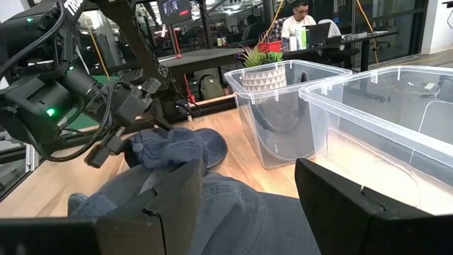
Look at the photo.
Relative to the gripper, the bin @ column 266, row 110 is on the right.
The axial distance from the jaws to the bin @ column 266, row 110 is 26.7 cm.
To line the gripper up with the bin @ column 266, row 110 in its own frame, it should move 4.8 cm to the right and 5.0 cm down.
